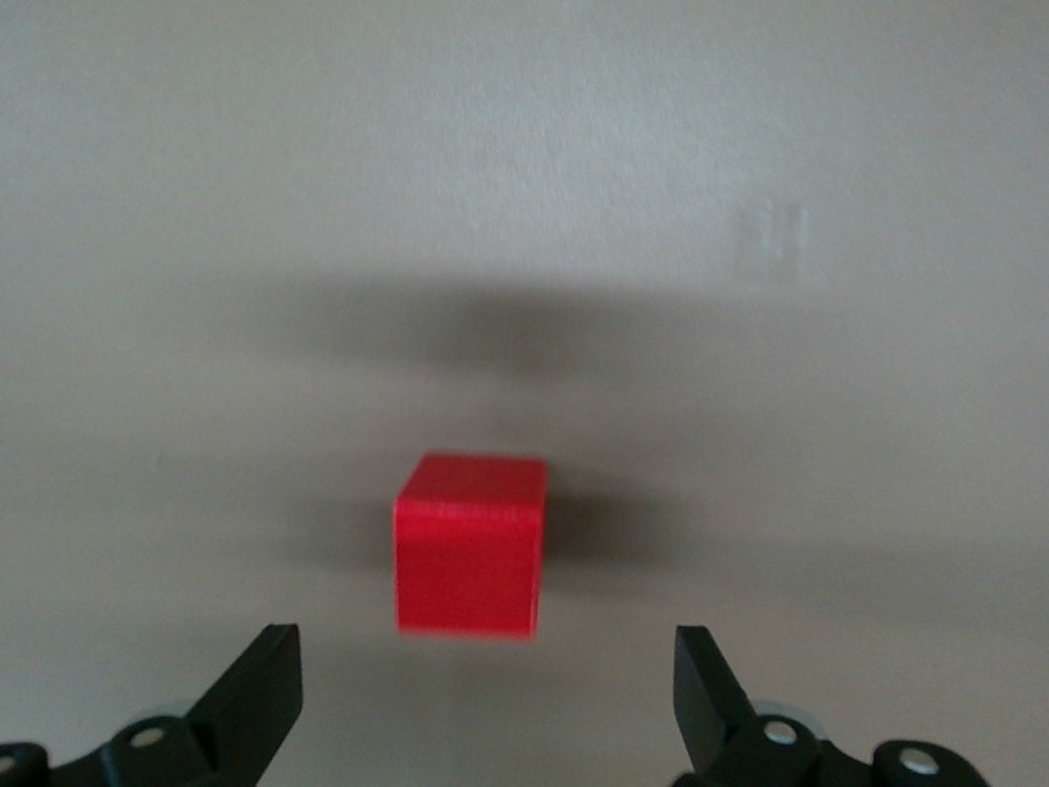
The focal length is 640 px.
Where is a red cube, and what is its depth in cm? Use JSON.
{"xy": [469, 546], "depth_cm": 21.1}
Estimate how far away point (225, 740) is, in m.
0.114
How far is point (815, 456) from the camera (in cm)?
24.7
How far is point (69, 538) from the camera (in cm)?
27.2
